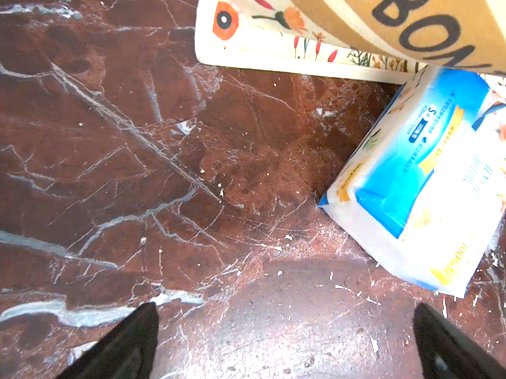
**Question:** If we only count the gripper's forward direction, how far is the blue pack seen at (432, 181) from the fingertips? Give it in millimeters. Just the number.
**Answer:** 70

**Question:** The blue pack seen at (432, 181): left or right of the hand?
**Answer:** right

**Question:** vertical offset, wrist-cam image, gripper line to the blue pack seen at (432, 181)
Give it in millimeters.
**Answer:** up: 17

